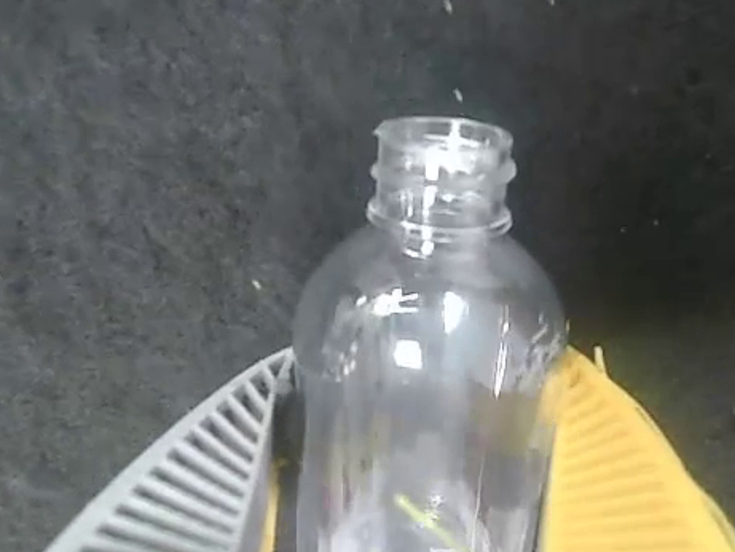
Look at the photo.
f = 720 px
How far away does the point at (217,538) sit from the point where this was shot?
3.6 inches.
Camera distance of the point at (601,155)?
4.6 inches.
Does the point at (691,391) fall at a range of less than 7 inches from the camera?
Yes.
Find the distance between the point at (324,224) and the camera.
4.8 inches.
